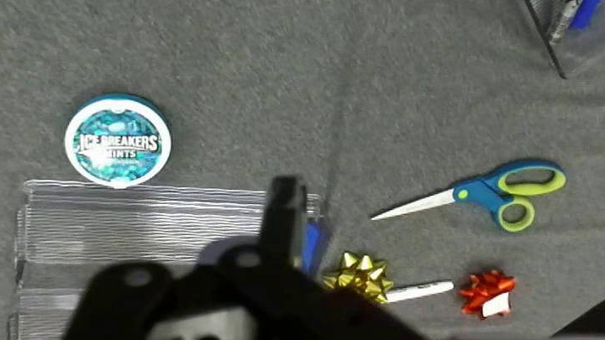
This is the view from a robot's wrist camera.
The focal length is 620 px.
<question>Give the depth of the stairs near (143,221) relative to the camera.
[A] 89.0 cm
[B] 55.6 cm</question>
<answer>B</answer>
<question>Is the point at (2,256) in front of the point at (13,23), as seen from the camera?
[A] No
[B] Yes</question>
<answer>A</answer>
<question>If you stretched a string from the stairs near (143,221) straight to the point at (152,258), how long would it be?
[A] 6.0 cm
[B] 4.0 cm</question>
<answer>B</answer>
